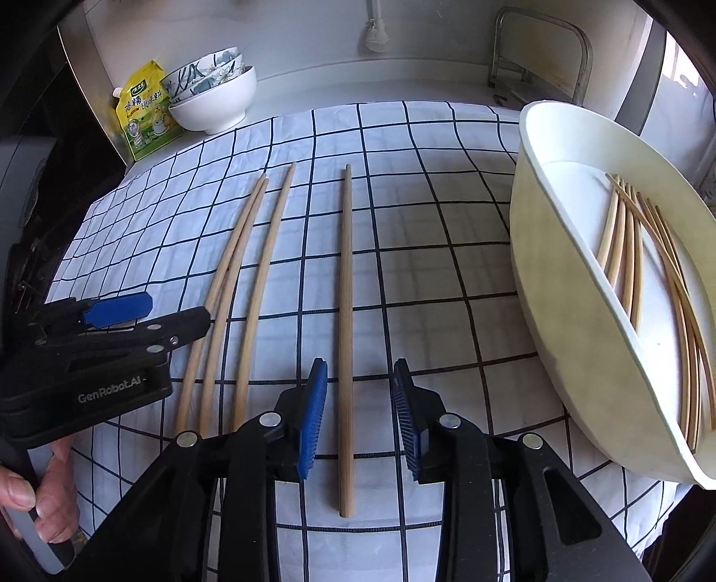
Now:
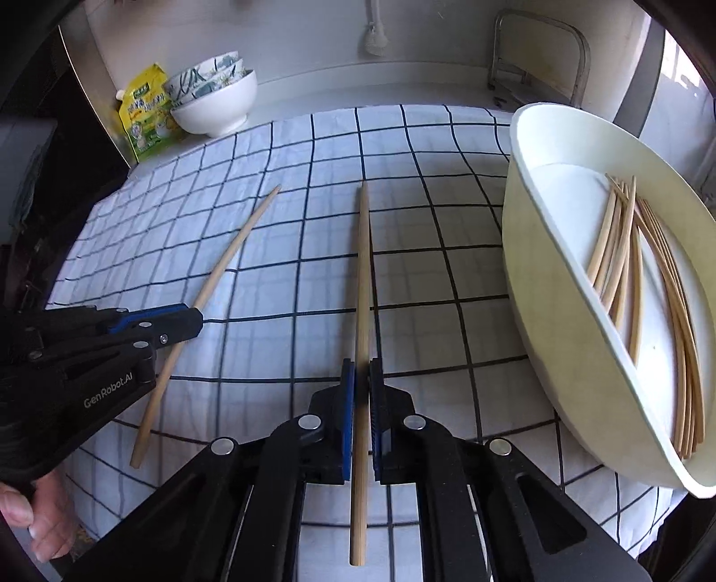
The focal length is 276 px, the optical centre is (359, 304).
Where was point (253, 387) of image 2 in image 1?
[257, 388]
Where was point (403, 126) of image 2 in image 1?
[406, 122]
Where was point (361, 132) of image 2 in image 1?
[363, 129]
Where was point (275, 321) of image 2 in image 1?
[280, 320]
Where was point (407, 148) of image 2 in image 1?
[410, 145]
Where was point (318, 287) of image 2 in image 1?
[324, 285]
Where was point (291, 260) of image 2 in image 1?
[295, 257]
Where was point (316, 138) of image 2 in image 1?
[317, 134]
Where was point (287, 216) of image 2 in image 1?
[289, 213]
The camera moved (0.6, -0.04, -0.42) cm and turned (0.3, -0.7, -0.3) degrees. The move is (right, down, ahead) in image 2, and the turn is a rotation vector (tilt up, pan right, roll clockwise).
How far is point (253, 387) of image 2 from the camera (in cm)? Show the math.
Same point in image 1: (257, 388)
Lens distortion: too large to triangulate
Depth ≈ 14.0 cm
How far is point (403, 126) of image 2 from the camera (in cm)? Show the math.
Same point in image 1: (406, 122)
Lens distortion: too large to triangulate
Depth ≈ 23.0 cm
